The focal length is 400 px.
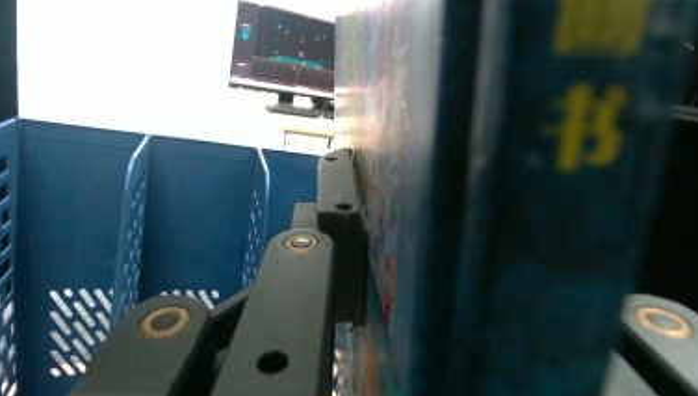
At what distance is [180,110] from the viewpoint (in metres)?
1.594

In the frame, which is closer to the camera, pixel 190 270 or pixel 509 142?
pixel 509 142

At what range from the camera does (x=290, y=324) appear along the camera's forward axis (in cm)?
6.1

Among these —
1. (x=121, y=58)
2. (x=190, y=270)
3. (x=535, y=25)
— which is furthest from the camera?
(x=121, y=58)

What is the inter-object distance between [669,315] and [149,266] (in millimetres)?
351

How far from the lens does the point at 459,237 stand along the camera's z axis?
0.046 m

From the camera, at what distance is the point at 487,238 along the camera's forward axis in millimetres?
44

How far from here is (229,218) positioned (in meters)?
0.341

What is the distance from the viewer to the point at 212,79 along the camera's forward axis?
160.0 cm

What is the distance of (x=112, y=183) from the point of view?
308mm

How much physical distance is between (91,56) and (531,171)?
170.8 centimetres

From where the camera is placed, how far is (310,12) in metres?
1.683

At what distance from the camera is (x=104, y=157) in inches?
11.82

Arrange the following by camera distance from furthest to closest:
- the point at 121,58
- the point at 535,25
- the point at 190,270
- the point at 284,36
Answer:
the point at 284,36
the point at 121,58
the point at 190,270
the point at 535,25

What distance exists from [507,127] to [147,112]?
1732 mm

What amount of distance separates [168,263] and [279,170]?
123 mm

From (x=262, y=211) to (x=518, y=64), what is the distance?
254mm

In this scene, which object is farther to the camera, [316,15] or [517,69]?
[316,15]

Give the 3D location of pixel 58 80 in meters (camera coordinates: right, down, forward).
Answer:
(-1.010, -0.407, 1.372)

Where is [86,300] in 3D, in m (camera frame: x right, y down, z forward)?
(-0.220, 0.086, 0.335)

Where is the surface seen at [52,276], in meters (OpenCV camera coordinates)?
(-0.238, 0.063, 0.321)

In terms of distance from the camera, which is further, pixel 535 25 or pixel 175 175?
pixel 175 175

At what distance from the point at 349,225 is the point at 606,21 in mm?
68
